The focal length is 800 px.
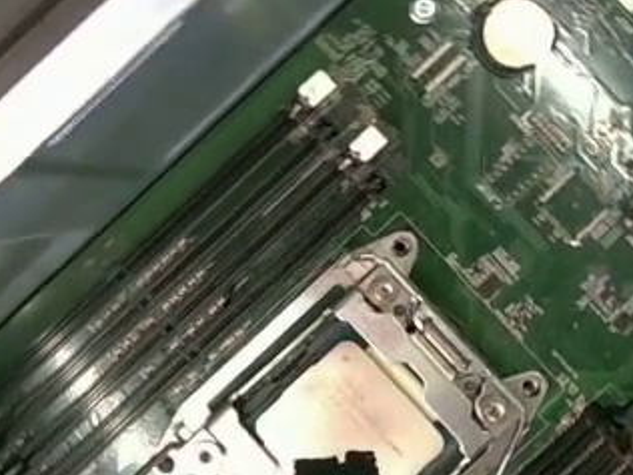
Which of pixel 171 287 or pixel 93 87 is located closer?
pixel 93 87

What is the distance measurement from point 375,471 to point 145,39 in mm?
98

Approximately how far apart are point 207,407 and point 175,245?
48mm

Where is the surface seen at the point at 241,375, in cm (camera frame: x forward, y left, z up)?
(23.3, 2.2, -4.0)

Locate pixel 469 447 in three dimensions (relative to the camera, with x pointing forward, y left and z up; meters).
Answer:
(0.231, -0.043, -0.059)

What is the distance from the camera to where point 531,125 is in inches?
9.17

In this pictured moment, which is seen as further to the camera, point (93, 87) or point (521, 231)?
point (521, 231)

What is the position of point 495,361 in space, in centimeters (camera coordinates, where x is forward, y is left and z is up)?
(23.7, -5.2, -3.6)

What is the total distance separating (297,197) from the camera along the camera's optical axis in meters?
0.229

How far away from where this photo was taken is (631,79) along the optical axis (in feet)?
0.763

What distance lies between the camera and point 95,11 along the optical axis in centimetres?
8.2

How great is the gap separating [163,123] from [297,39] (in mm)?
58

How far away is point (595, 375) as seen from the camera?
0.780 feet

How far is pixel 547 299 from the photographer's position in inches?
9.30

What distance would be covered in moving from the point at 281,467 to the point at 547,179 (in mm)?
113

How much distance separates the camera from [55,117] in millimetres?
83

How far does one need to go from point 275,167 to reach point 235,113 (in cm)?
2.0

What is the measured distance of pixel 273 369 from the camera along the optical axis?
232 millimetres

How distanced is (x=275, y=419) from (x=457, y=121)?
0.101 m

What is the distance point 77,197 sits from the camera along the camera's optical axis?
0.178 m
